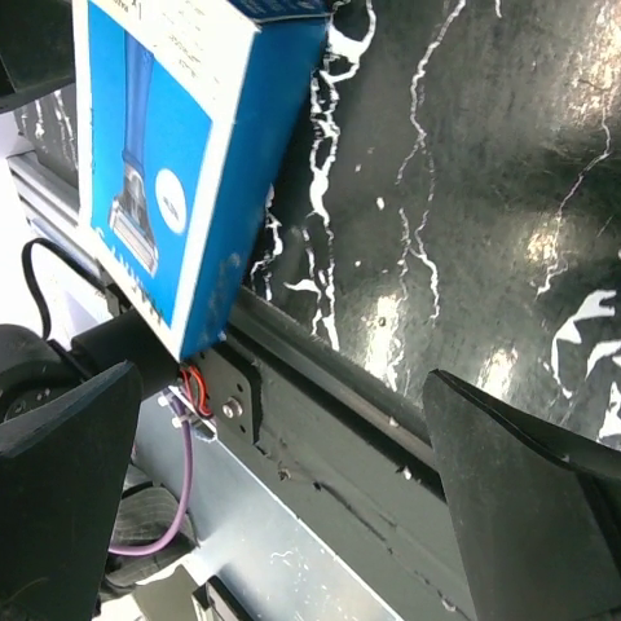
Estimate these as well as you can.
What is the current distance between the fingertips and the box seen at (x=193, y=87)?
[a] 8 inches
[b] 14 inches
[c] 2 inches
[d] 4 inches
d
